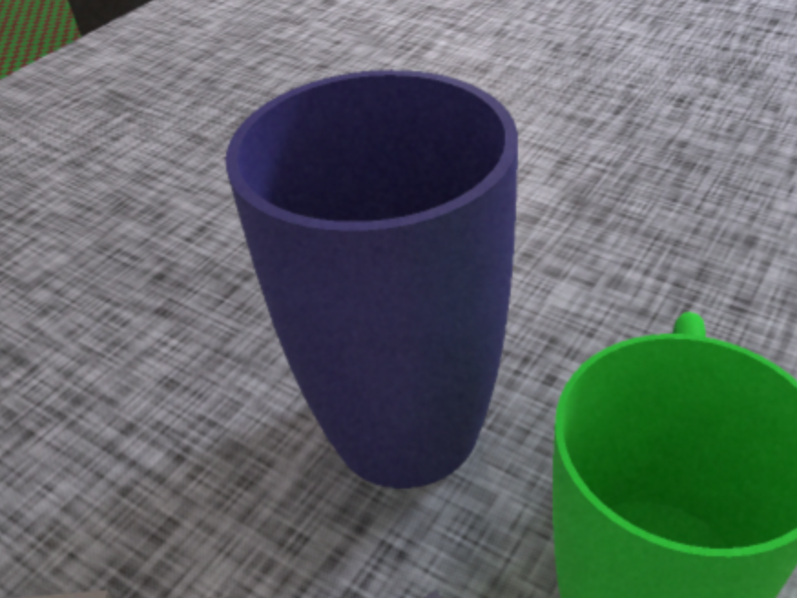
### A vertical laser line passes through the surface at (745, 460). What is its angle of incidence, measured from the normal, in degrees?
87

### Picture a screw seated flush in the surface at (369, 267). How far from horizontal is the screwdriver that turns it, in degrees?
0

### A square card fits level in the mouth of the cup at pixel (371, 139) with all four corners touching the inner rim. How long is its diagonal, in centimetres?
8.4

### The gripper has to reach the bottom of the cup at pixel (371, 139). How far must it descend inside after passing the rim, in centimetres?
14.2

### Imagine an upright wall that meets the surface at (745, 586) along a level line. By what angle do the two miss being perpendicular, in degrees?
88

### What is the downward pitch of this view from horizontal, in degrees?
43

